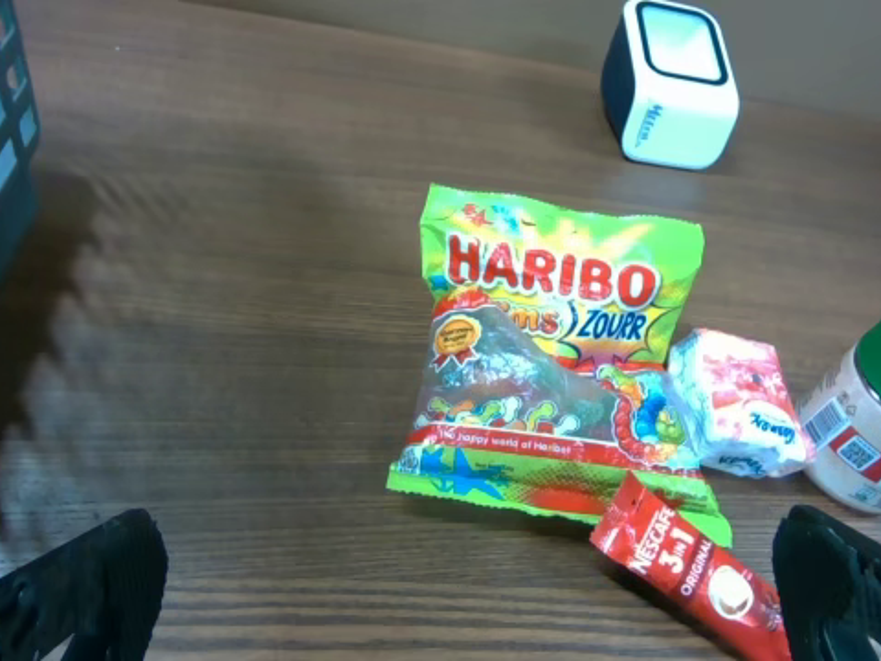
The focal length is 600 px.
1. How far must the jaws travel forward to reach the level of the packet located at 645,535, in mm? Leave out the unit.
99
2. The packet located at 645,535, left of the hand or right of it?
right
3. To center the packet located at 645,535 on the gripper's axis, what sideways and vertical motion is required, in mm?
66 to the right and 98 down
